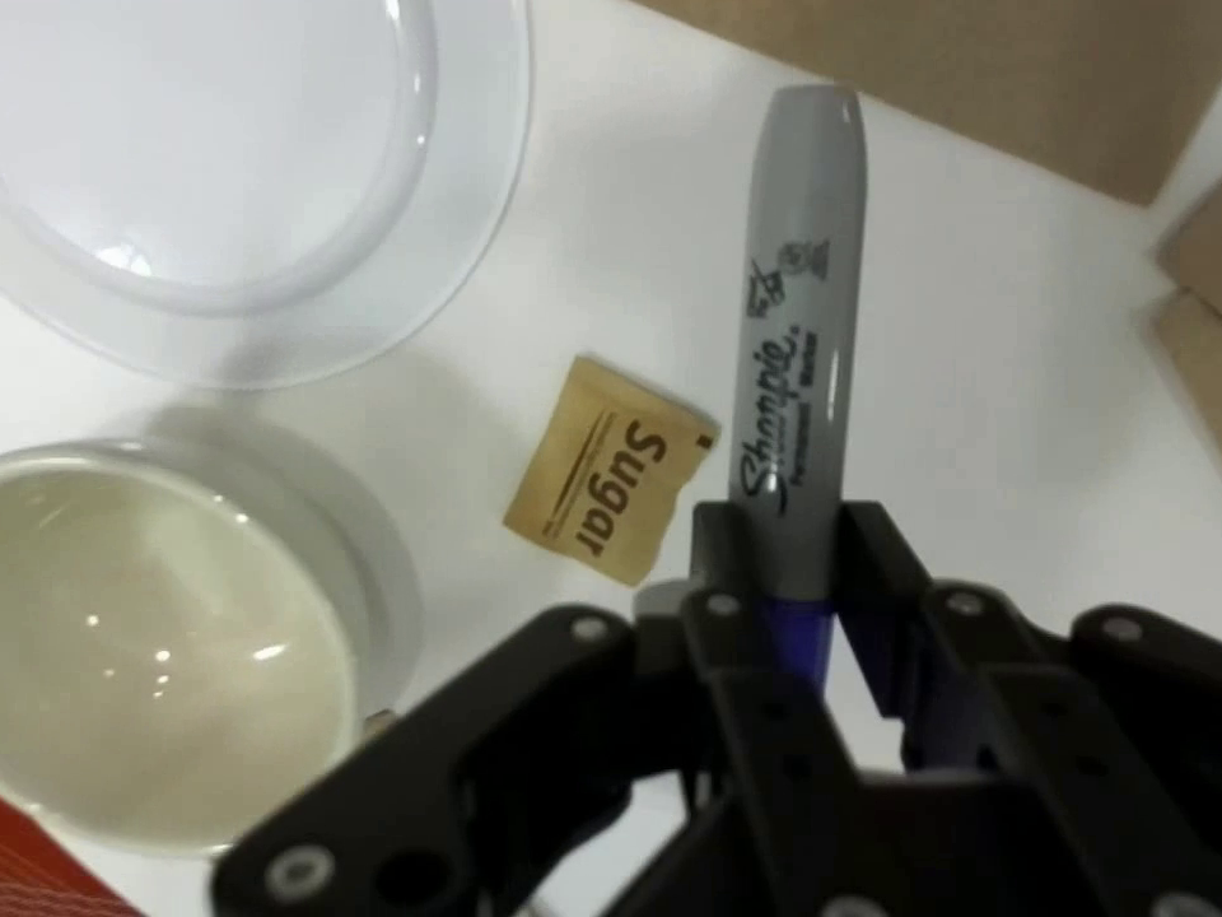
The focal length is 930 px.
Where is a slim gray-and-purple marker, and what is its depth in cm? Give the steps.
Location: (797, 292)
Endpoints: (737, 379), (849, 388)
Size in the image = √((849 - 737)² + (388 - 379)²) = 112 px
Real size ≈ 1.9 cm
Distance from the camera = focal length · real size / size in the image = 930 · 1.9 / 112 = 15.8 cm
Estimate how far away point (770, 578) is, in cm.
16.3
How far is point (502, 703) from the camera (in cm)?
10.5
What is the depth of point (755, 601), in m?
0.130
